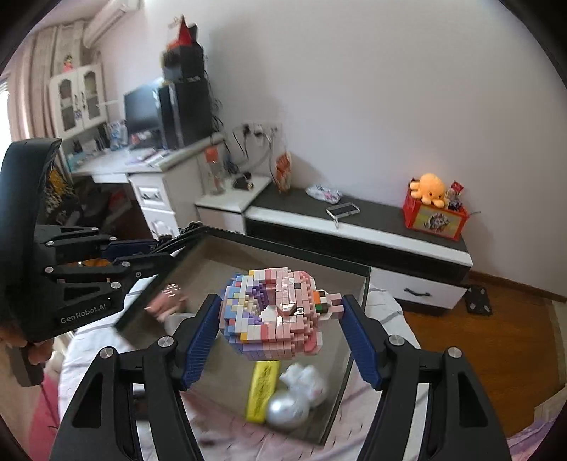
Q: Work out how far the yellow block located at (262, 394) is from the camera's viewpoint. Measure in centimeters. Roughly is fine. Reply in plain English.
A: In this image, the depth of the yellow block located at (262, 394) is roughly 19 cm.
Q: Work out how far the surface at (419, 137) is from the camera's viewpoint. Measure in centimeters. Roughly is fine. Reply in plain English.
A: In this image, the depth of the surface at (419, 137) is roughly 83 cm.
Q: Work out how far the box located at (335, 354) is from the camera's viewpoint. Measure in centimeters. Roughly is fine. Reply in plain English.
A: In this image, the depth of the box located at (335, 354) is roughly 24 cm.
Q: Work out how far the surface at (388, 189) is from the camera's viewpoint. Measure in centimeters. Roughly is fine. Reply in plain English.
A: In this image, the depth of the surface at (388, 189) is roughly 107 cm.
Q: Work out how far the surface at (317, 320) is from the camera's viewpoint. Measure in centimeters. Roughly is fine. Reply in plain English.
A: In this image, the depth of the surface at (317, 320) is roughly 10 cm.
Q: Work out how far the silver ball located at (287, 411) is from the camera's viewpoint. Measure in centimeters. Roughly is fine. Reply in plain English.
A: In this image, the depth of the silver ball located at (287, 411) is roughly 16 cm.
